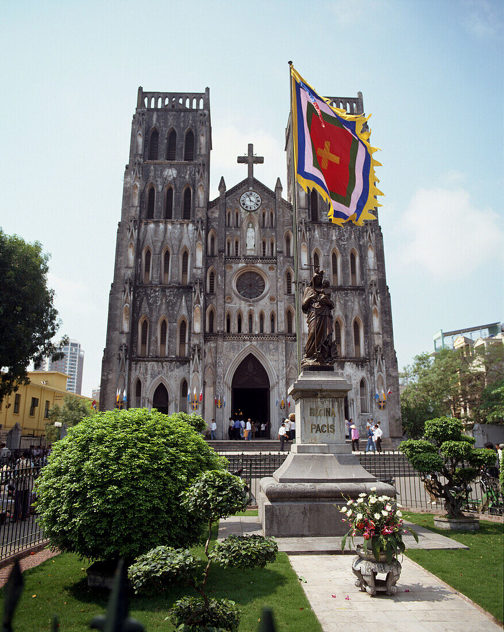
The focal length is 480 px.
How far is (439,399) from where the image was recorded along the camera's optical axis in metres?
36.8

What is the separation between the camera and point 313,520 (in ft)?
29.2

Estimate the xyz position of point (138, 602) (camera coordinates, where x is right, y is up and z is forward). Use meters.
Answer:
(-1.41, -3.57, 6.04)

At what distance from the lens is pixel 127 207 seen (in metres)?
32.8

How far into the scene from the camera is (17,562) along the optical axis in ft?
5.19

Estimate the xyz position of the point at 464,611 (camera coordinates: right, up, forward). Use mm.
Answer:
(2373, -3294, 5406)

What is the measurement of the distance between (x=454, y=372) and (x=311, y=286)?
30986 millimetres

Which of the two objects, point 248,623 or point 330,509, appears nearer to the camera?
point 248,623

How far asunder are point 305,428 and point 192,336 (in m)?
20.6

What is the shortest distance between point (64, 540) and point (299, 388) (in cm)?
504

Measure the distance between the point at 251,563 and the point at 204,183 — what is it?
30144 mm

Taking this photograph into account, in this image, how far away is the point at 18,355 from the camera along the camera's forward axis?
83.6ft

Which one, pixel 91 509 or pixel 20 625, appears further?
pixel 91 509

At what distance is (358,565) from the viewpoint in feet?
20.4

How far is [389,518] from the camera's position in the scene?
238 inches

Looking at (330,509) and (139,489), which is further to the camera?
(330,509)

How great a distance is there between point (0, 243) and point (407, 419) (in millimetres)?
29029

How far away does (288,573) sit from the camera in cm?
688

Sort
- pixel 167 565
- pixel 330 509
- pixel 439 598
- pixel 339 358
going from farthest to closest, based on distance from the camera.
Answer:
pixel 339 358, pixel 330 509, pixel 439 598, pixel 167 565

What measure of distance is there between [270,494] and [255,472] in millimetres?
9543

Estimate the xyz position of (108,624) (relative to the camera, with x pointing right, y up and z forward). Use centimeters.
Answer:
(-43, -92, 145)

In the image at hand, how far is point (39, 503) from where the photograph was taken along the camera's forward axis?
274 inches

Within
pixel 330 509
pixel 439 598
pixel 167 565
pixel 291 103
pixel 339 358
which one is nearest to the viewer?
pixel 167 565
